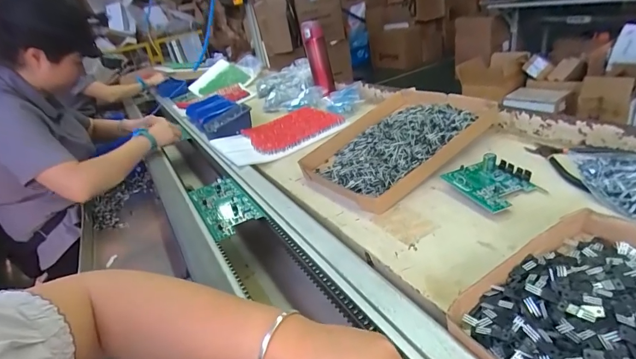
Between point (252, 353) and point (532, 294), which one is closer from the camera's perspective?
point (252, 353)

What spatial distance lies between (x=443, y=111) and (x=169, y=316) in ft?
2.061

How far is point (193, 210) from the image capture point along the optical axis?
67.5cm

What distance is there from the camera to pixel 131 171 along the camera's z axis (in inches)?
40.24

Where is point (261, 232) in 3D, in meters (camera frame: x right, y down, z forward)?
(-0.110, 0.105, 0.720)

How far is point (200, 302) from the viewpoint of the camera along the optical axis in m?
0.313

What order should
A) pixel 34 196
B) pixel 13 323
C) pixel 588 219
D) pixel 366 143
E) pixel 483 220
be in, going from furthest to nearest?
1. pixel 34 196
2. pixel 366 143
3. pixel 483 220
4. pixel 588 219
5. pixel 13 323

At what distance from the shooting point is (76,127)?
1.138 meters

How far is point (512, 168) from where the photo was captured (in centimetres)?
57.3

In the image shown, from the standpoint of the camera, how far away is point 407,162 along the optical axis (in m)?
0.638

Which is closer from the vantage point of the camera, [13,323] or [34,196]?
[13,323]

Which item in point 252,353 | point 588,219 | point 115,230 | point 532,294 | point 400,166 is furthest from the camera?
point 115,230

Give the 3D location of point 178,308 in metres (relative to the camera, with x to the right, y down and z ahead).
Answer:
(-0.118, 0.109, 0.308)

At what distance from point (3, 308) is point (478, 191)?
54.0 centimetres

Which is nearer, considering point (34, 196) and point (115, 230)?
point (115, 230)

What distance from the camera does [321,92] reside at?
116.5 centimetres

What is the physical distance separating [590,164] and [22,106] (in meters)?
1.129

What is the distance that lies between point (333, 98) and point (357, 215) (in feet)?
1.924

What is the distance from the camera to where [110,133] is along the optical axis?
49.68 inches

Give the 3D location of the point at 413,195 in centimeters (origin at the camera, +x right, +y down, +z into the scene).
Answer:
(15.6, 2.6, 60.8)

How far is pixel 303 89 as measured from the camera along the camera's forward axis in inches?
49.03

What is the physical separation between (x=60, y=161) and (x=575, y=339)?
1.034 m

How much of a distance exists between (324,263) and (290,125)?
0.603 meters
